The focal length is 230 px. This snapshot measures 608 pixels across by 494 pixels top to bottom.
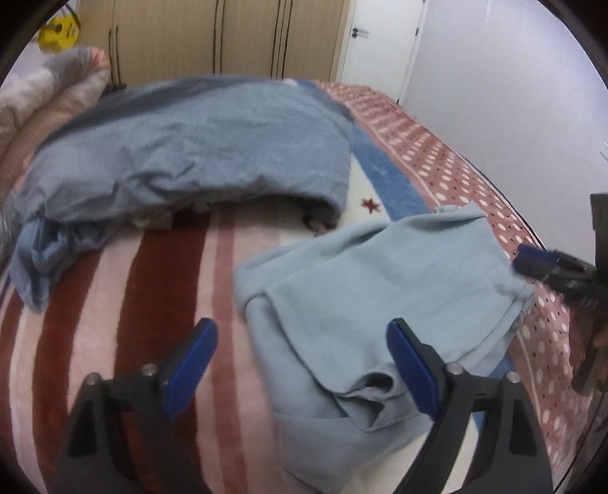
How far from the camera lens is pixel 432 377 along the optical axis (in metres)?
0.066

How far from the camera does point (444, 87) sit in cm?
148.6

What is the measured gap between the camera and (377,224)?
0.202 metres

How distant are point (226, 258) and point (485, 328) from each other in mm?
241

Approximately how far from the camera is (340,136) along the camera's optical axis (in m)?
0.261

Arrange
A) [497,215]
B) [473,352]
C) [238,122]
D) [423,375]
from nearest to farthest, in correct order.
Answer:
[423,375] → [473,352] → [238,122] → [497,215]

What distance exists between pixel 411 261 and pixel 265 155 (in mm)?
167

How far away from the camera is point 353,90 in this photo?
0.757 m

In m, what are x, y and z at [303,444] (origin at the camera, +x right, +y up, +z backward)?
(0.000, -0.109, -0.103)

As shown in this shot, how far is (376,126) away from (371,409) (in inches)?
22.86

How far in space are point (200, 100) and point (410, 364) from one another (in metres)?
0.319

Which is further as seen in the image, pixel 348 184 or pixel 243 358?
pixel 348 184

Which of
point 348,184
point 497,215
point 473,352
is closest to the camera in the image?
point 473,352

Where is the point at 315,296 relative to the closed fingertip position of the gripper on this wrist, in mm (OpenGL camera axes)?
(9, 7, -29)

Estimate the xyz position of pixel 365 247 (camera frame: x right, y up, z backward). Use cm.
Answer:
(5.1, 0.8, -18.7)

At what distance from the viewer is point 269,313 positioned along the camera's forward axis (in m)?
0.155

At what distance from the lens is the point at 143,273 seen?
7.17 inches

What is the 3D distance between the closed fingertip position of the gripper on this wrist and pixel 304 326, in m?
0.021

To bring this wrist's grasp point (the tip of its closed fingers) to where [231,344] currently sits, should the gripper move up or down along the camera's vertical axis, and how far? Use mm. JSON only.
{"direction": "down", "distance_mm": 29}

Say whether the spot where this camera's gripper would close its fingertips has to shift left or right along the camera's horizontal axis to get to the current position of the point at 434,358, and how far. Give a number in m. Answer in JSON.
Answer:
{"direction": "right", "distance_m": 0.053}

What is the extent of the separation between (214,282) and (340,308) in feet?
0.347

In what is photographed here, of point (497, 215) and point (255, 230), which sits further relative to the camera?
point (497, 215)

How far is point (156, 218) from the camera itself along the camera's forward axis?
0.215 metres

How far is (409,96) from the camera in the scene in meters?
2.001

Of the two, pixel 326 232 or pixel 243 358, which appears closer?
pixel 243 358

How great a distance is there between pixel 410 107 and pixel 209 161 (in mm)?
2800

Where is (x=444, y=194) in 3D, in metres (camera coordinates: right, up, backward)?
(0.238, 0.105, -0.331)
